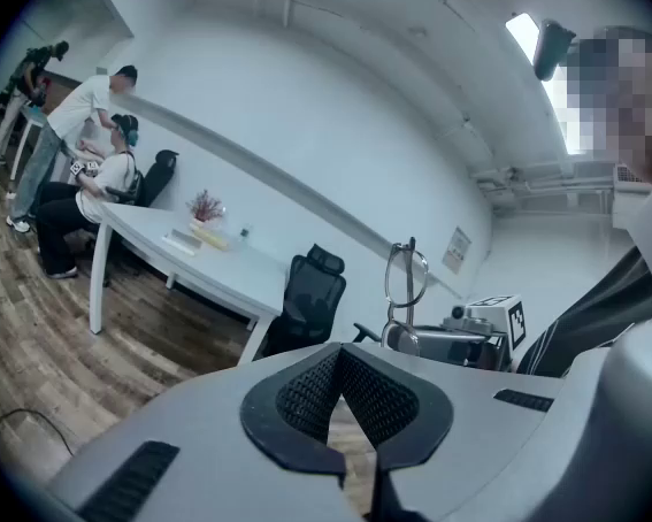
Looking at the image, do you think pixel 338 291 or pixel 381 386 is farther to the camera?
pixel 338 291

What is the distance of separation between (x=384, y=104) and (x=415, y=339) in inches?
87.51

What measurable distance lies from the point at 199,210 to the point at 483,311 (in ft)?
4.324

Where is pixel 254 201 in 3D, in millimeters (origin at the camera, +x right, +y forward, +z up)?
(-655, 1488, 540)

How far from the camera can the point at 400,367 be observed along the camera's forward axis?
75 mm

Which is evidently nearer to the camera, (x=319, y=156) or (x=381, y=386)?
(x=381, y=386)

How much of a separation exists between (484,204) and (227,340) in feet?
11.977

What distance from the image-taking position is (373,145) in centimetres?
148.0

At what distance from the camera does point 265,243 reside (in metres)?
1.577

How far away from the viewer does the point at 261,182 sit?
1.468 meters

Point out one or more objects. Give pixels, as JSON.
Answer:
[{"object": "glasses", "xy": [406, 278]}]

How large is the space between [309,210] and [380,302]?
132.0 cm

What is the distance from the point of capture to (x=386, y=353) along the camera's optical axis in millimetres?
94

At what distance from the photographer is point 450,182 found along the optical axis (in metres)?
1.760

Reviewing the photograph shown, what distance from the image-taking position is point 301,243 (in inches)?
65.31

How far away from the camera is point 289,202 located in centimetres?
156.3

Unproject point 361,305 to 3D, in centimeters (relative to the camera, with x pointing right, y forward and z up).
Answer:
(40.6, 192.8, -51.0)

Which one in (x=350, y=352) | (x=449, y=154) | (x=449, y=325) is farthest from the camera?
(x=449, y=154)
